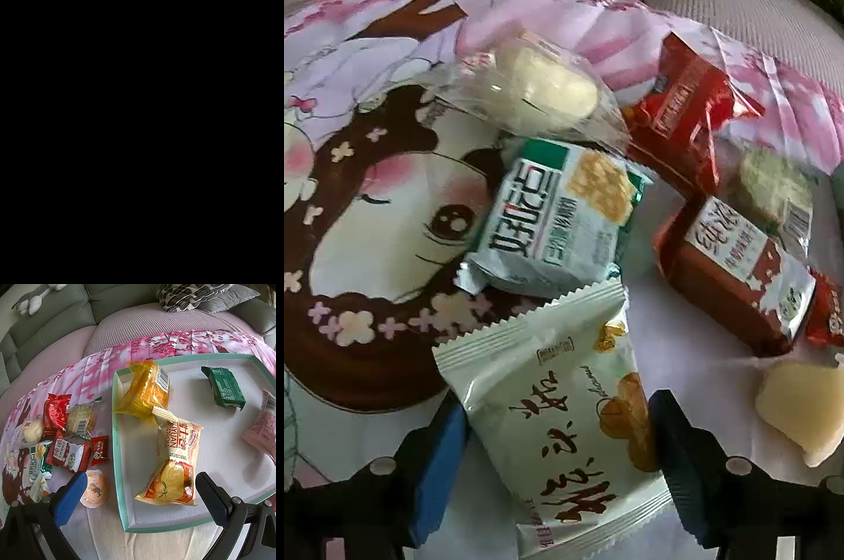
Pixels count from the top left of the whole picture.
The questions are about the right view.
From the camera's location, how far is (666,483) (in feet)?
0.292

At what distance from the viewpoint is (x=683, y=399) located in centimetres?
13.1

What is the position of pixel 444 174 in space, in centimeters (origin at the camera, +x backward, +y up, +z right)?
(-15.9, 5.0, -5.6)

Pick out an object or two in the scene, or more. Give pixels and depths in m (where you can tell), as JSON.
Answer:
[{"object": "silver-green cracker packet", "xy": [558, 224], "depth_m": 0.127}, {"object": "clear-wrapped pale bun", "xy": [540, 83]}, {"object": "red foil packet", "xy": [682, 113], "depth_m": 0.149}, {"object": "red-and-white packet", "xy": [734, 277], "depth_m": 0.132}]

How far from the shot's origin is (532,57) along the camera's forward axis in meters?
0.132

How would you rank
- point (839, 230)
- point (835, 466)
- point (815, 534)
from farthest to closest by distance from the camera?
point (839, 230) → point (835, 466) → point (815, 534)

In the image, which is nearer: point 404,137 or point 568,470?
point 568,470

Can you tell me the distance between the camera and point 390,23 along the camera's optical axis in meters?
0.204

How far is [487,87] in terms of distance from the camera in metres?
0.123

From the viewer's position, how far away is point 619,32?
0.748 ft

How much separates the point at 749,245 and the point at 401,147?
17.0 centimetres

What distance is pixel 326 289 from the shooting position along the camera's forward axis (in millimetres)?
130

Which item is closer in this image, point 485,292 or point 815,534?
point 815,534

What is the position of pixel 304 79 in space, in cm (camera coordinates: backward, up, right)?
(-16.8, 14.0, -17.3)

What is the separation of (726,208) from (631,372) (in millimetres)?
87

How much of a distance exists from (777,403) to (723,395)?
24mm

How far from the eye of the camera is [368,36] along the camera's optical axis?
194mm

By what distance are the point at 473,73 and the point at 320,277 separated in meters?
0.106
